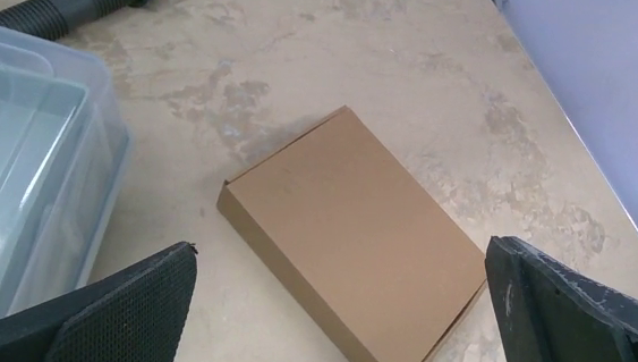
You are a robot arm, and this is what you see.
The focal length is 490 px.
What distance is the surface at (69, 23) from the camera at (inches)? 22.1 inches
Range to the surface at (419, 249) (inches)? 20.6 inches
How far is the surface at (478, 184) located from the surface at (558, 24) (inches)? 15.6 inches
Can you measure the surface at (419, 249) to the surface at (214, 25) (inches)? 15.6 inches
